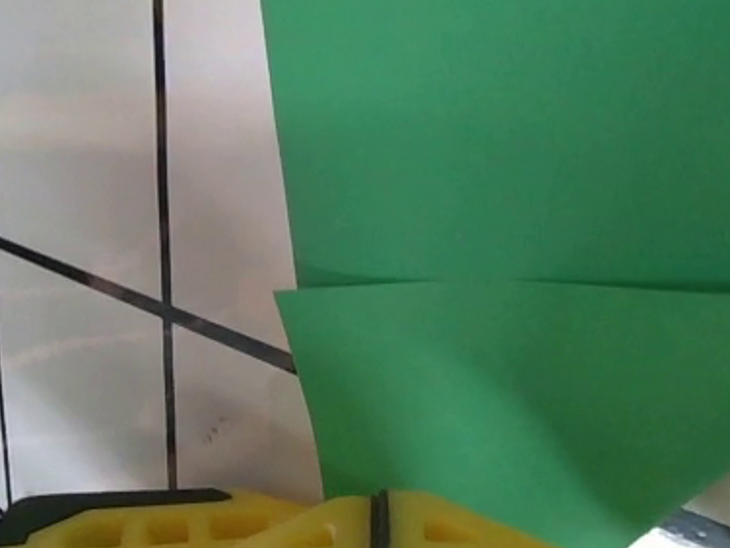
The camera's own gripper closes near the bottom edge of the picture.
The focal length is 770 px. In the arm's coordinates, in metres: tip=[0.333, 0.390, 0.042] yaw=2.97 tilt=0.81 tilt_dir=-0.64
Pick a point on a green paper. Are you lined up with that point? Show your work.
Green paper: pixel (604, 32)
Going straight down, the gripper lands at: (509, 468)
Gap right in the image ≈ 0.014 m
Gap up in the image ≈ 0.061 m
Image right, in the arm's axes = (cos(yaw), sin(yaw)) = (cos(2.97), sin(2.97)) = (-0.985, 0.171)
Image up, in the arm's axes = (-sin(yaw), cos(yaw)) = (-0.171, -0.985)
Move = gap right × image right + gap up × image up = 0.014 × (-0.985, 0.171) + 0.061 × (-0.171, -0.985) = (-0.024, -0.058) m
Target = tip + move = (0.333, 0.390) + (-0.024, -0.058) = (0.309, 0.332) m
Length of the move = √((-0.024)² + (-0.058)²) = 0.063 m
Lined up (within 0.02 m)? 0.063 ≥ 0.02, so no
